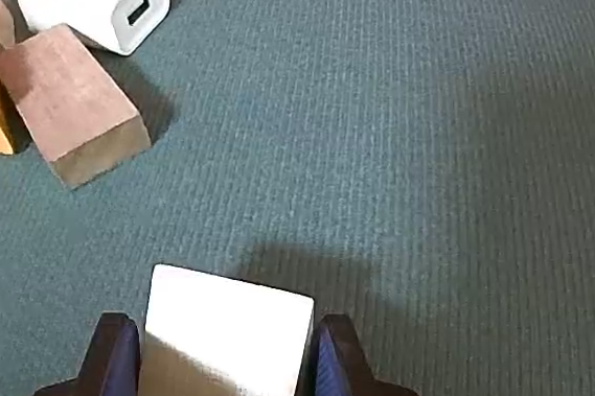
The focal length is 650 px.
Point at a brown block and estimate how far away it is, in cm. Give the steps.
Position in the image: (82, 123)
Opposite edges: (27, 126), (110, 79)
Size in the image = sqrt((110 - 27)^2 + (126 - 79)^2) = 95 px
Real size: about 2.7 cm
Depth = focal length * real size / size in the image = 650 * 2.7 / 95 = 18.5 cm
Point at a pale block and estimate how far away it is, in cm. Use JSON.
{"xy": [221, 369], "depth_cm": 11.2}
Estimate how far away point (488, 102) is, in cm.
16.8
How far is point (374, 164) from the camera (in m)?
0.16
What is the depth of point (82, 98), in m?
0.18
